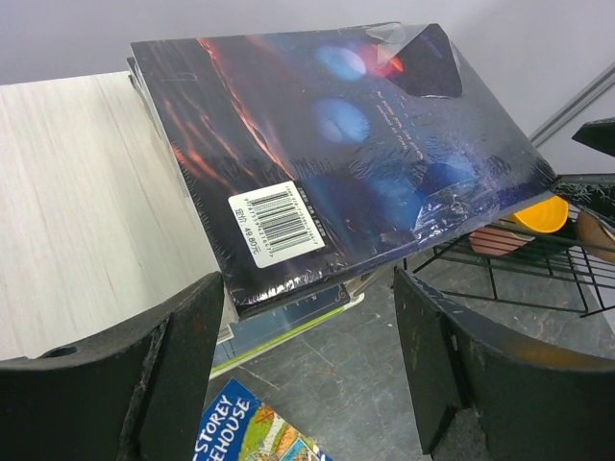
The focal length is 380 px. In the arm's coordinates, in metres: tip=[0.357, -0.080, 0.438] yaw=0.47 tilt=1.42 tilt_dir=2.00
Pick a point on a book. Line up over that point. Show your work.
Book: pixel (336, 153)
Spot straight below the gripper: (306, 282)
Gap right in the image ≈ 0.014 m
Gap up in the image ≈ 0.070 m
Image right, in the arm's axes = (cos(yaw), sin(yaw)) = (cos(0.47), sin(0.47)) = (0.892, 0.453)
Image up, in the arm's axes = (-sin(yaw), cos(yaw)) = (-0.453, 0.892)
Move = gap right · image right + gap up · image up = 0.014 · (0.892, 0.453) + 0.070 · (-0.453, 0.892) = (-0.019, 0.069) m
Goal = tip + move = (0.357, -0.080) + (-0.019, 0.069) = (0.338, -0.011) m
Length of the move = √((-0.019)² + 0.069²) = 0.072 m
Lined up already (within 0.02 m)? 0.072 ≥ 0.02, so no
